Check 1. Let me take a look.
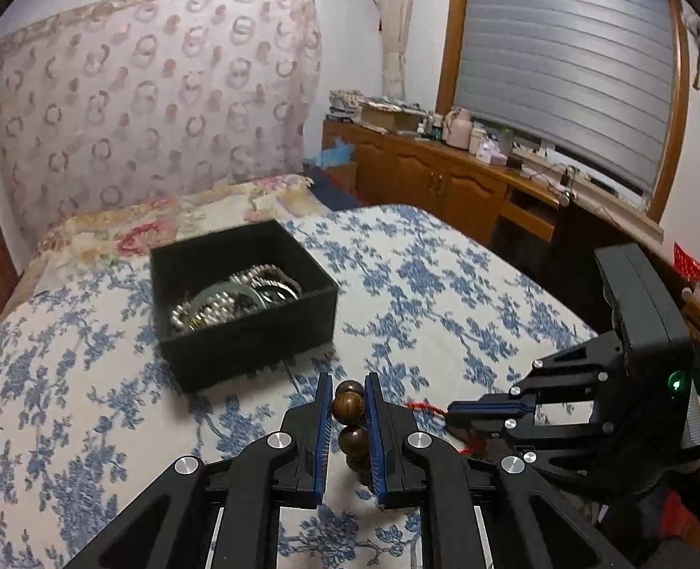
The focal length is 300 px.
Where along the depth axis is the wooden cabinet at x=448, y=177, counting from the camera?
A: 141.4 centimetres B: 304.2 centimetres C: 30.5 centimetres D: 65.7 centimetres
A: 141.4 centimetres
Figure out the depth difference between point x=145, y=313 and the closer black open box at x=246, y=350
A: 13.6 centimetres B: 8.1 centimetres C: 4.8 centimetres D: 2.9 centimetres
C: 4.8 centimetres
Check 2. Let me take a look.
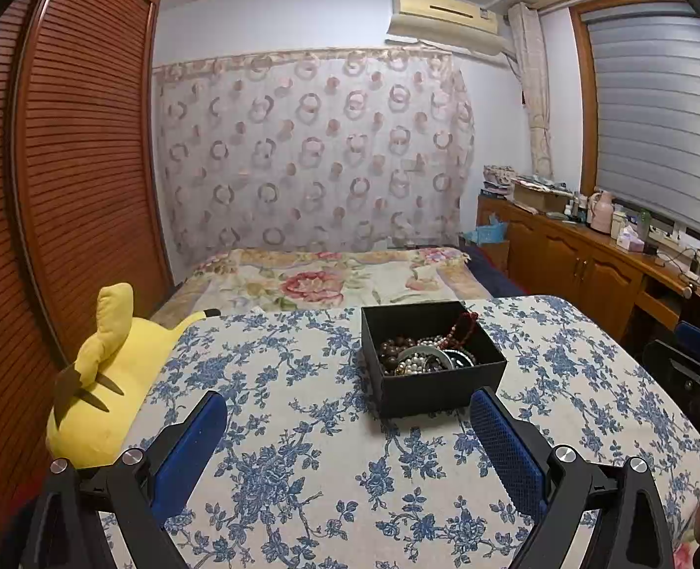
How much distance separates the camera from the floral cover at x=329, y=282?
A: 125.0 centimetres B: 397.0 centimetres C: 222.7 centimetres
A: 125.0 centimetres
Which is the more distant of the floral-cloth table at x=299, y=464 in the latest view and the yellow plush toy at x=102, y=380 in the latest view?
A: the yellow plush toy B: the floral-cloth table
A: the yellow plush toy
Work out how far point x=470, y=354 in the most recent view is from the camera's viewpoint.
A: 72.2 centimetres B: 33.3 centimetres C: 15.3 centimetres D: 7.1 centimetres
B: 33.3 centimetres
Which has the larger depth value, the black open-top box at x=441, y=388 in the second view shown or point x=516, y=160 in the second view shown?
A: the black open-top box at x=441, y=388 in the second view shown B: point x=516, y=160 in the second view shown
B: point x=516, y=160 in the second view shown
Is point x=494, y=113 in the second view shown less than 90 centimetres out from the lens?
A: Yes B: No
B: No
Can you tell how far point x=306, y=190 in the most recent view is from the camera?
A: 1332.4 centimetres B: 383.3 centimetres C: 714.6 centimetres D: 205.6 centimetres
D: 205.6 centimetres
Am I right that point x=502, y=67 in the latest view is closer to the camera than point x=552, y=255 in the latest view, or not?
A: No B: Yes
A: No
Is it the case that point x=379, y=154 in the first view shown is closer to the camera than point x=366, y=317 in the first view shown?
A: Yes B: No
B: No
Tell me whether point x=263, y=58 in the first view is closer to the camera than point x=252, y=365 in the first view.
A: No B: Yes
A: No
